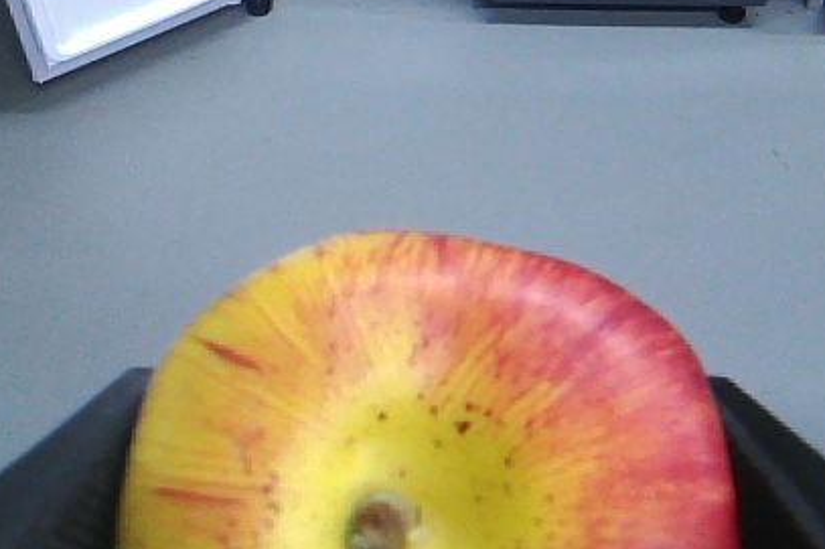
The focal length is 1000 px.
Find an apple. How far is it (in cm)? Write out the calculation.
Pixel: (426, 481)
Edge pixels: (128, 472), (728, 472)
Span in pixels = 728 - 128 = 600 px
Actual span ≈ 5.8 cm
Distance from the camera = focal length · actual span / span in pixels = 1000 · 5.8 / 600 = 9.7 cm
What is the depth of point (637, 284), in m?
1.382
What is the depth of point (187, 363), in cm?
10.3
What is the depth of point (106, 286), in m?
1.326
